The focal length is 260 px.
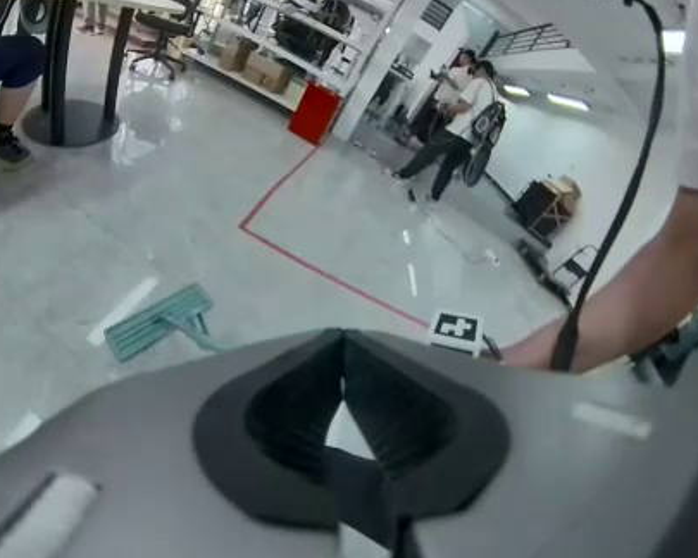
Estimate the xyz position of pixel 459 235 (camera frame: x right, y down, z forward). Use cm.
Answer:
(104.2, -38.2, 233.9)

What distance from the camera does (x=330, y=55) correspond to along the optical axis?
72.47 inches

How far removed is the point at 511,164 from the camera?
398.9 cm

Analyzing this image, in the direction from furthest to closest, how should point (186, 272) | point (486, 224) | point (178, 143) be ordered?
1. point (486, 224)
2. point (178, 143)
3. point (186, 272)

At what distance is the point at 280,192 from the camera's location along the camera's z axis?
1.340 metres

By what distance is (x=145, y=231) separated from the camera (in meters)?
0.776

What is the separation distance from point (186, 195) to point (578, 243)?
4164 mm

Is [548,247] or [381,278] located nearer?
[381,278]

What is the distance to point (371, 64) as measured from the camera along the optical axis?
6.012ft

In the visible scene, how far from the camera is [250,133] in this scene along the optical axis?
155.3cm

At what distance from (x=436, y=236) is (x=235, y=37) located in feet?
8.240

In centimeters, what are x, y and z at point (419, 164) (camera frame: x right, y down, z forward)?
(70.4, -108.8, 231.1)

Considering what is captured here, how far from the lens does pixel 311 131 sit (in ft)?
5.916

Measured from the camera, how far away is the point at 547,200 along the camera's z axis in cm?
291.5

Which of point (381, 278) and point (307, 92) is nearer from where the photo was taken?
point (381, 278)

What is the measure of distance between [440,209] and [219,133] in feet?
7.040

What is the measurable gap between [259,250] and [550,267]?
3.644 meters

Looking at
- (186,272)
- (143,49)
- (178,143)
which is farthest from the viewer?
(143,49)

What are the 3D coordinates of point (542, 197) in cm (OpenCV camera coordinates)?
(266.9, -98.1, 300.2)

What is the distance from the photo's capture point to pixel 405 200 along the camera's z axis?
7.149 feet

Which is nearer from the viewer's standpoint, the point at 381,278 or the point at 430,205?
the point at 381,278

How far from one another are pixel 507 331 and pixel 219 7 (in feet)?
12.729

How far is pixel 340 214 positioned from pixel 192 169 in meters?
0.861
